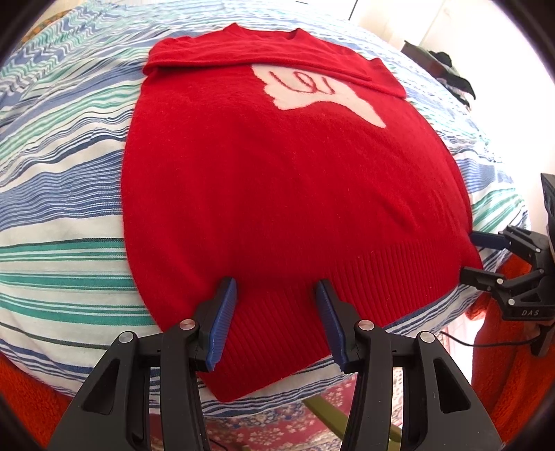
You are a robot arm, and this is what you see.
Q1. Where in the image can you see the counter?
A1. This photo doesn't show any counter.

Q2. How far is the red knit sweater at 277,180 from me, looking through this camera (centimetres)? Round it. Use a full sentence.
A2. The z-distance from the camera to the red knit sweater at 277,180 is 12 centimeters.

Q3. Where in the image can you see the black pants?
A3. I don't see the black pants anywhere in the frame.

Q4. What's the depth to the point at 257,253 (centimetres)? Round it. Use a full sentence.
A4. The picture puts the point at 257,253 at a depth of 11 centimeters.

